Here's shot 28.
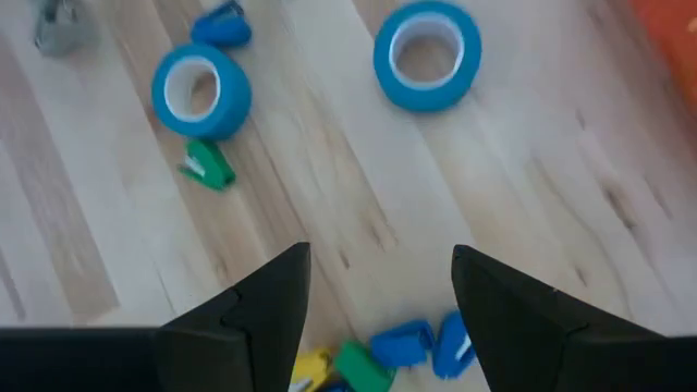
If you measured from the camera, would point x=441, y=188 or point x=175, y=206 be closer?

Point x=441, y=188 is closer to the camera.

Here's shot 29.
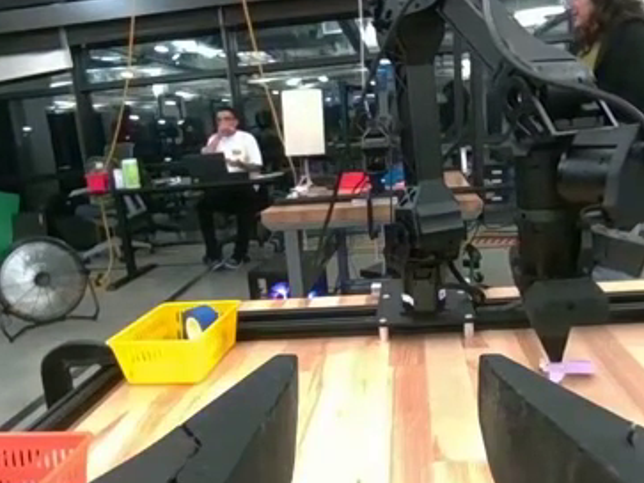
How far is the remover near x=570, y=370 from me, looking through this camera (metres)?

Roughly 0.579 m.

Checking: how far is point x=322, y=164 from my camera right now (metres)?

Depth: 2.407 m.

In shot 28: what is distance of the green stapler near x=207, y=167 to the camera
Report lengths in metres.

Its depth is about 0.241 m.

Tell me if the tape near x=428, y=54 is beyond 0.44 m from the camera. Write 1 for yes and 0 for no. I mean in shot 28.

0

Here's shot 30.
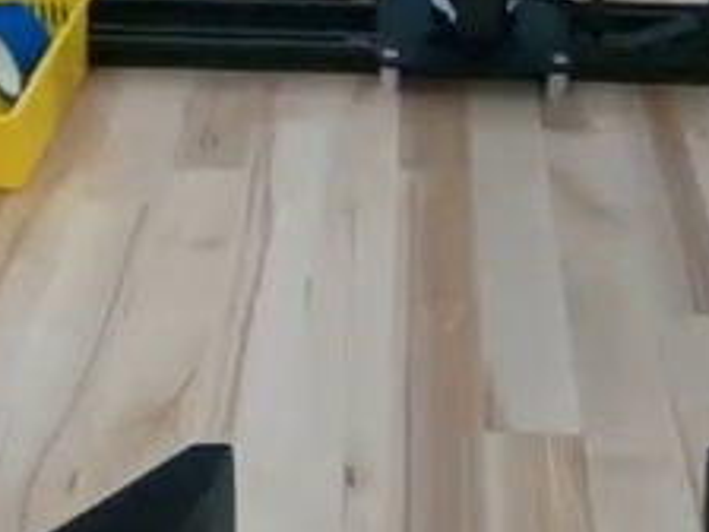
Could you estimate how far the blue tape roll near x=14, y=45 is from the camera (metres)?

I'd say 0.612 m.

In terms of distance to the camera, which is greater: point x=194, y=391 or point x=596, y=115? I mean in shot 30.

Point x=596, y=115 sits farther back.

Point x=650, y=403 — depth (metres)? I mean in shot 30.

0.467 m, roughly.

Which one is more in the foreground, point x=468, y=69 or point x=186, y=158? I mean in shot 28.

The nearer one is point x=468, y=69.

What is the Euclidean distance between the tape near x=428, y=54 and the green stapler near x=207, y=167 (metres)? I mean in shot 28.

Close to 0.164 m.

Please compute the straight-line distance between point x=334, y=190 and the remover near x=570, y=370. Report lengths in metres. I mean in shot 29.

Looks like 1.613 m.

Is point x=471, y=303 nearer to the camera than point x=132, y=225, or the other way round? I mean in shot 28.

Point x=471, y=303, by the look of it.

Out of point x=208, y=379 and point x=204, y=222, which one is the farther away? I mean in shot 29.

That would be point x=204, y=222.

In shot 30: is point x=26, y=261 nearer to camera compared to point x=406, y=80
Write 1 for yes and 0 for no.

1

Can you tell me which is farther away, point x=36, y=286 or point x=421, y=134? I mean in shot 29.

I'd go with point x=36, y=286.

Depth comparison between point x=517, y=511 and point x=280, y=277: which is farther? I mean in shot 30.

Point x=280, y=277 is farther.

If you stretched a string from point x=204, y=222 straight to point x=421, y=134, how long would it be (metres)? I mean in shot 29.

roughly 3.971 m

